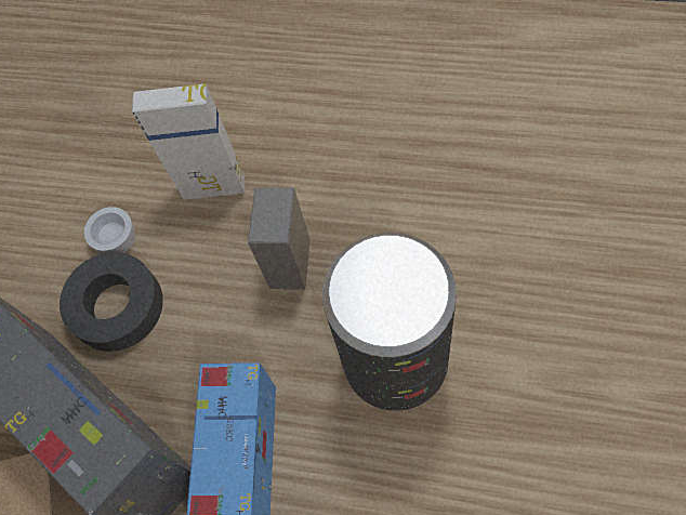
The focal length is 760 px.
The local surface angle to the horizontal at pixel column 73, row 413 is 0°.
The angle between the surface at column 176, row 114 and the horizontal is 90°.
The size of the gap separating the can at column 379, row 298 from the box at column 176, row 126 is 0.131 meters.
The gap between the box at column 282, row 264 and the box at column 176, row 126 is 0.044 meters.
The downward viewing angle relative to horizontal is 65°.
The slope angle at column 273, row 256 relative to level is 90°.
